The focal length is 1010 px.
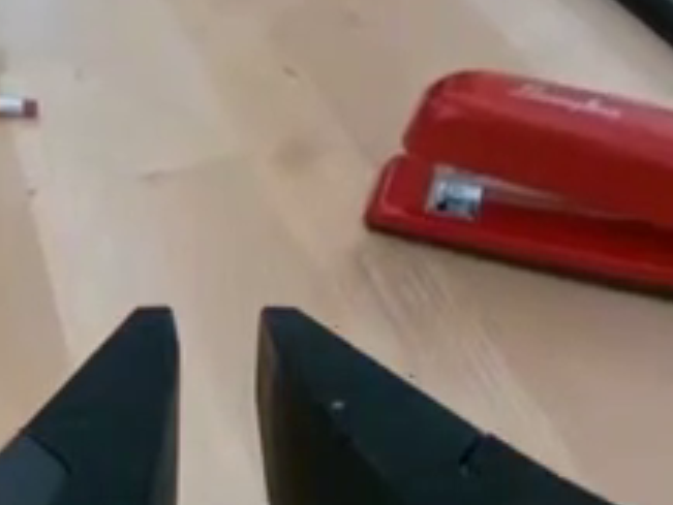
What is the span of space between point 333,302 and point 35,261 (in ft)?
0.379

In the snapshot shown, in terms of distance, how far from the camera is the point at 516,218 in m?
0.385

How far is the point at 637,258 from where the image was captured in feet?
1.220

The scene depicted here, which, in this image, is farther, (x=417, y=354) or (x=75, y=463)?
(x=417, y=354)

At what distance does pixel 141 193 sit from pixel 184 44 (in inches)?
4.29

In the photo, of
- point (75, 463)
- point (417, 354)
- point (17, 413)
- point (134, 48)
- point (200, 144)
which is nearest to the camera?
point (75, 463)

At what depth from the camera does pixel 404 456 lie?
7.5cm

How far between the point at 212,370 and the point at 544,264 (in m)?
0.125

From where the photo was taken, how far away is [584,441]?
1.115 ft

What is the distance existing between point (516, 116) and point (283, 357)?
27.6 cm

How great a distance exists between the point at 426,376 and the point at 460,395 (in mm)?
13

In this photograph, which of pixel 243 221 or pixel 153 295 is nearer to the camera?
pixel 153 295

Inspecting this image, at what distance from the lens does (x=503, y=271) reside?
15.34 inches

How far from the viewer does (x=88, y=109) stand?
44.9 centimetres

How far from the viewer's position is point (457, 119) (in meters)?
0.361

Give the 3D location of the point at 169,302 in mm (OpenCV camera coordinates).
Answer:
(-63, 18, 371)

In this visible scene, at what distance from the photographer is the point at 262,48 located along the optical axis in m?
0.489

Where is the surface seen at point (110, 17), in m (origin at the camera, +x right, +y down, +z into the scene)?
(-0.117, -0.122, 0.505)

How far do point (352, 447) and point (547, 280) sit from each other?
319 millimetres

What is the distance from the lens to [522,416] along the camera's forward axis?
0.345 m

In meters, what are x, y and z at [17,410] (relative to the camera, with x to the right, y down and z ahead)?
(-0.108, 0.054, 0.333)

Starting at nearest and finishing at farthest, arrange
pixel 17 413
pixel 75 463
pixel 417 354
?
pixel 75 463, pixel 17 413, pixel 417 354

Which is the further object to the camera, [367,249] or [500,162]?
[367,249]
